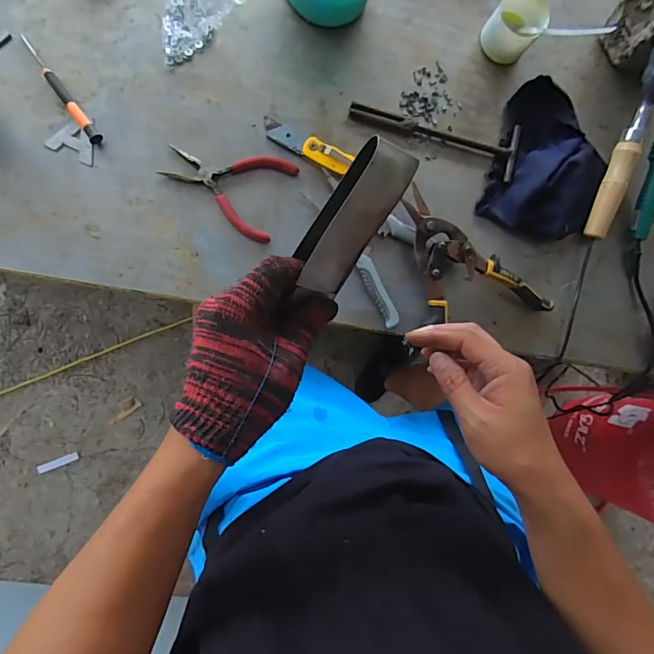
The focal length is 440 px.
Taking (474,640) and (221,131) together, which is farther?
(221,131)

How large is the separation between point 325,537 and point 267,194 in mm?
379

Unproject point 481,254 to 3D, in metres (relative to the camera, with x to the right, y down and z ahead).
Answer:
(0.196, -0.092, 0.559)

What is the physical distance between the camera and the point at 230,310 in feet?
0.909

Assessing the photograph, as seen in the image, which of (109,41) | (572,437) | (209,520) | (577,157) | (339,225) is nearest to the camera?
(339,225)

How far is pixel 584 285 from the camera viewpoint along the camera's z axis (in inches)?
23.18

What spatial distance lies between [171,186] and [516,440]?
0.449 m

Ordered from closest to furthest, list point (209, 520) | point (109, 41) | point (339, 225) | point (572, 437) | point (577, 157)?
point (339, 225) → point (209, 520) → point (109, 41) → point (577, 157) → point (572, 437)

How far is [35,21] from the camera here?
0.502m

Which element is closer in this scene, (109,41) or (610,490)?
(109,41)

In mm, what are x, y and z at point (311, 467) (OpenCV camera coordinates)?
(-16, 146, 462)

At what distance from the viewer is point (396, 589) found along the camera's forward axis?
332mm

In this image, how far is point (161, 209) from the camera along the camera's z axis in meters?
0.511

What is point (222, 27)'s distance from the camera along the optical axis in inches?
20.92

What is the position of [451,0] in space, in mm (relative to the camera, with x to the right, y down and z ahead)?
(166, -435, 584)

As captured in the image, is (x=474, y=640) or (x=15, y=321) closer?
(x=474, y=640)

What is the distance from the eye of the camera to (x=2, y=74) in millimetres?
493

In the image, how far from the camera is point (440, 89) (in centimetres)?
57.4

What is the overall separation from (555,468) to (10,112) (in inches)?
25.36

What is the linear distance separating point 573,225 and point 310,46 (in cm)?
41.2

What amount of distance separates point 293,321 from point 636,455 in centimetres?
113.6

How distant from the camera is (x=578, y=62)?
0.607 m

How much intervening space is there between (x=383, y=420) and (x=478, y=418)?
0.815ft
